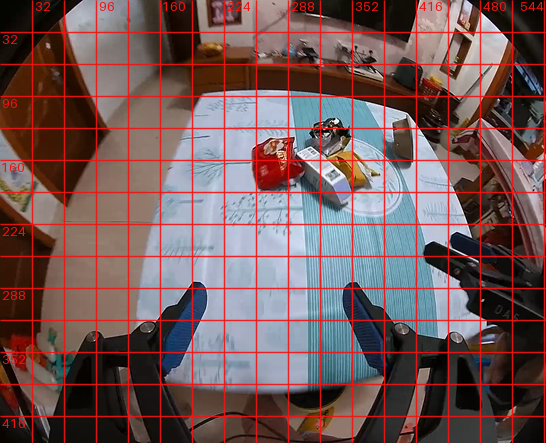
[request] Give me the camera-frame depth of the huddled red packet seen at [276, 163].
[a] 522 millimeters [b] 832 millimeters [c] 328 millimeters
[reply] [c] 328 millimeters
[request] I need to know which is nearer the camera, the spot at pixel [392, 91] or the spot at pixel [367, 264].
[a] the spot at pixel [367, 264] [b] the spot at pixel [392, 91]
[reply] [a] the spot at pixel [367, 264]
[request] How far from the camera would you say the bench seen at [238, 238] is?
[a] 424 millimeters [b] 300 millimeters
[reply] [b] 300 millimeters
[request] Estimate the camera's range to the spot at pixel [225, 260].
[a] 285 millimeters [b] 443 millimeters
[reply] [a] 285 millimeters
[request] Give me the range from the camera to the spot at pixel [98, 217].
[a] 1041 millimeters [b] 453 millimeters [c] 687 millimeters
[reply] [a] 1041 millimeters
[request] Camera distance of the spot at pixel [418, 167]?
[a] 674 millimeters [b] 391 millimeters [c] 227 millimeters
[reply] [b] 391 millimeters
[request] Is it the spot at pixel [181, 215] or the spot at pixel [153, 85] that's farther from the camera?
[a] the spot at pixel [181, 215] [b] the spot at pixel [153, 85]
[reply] [b] the spot at pixel [153, 85]
